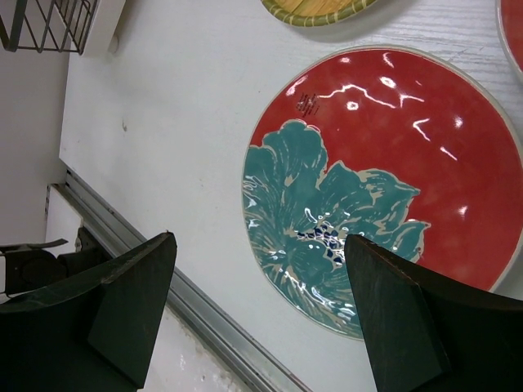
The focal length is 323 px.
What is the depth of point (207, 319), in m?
0.390
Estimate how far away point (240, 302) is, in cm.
34.6
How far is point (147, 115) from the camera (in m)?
0.463
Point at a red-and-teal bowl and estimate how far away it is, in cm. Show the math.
Pixel: (384, 180)
Endpoints: (248, 232), (514, 134)
Size in pixels = sqrt((514 - 248)^2 + (232 - 134)^2) = 283 px
True size ≈ 20.9 cm
Depth = focal length * true size / size in pixels = 323 * 20.9 / 283 = 23.9 cm
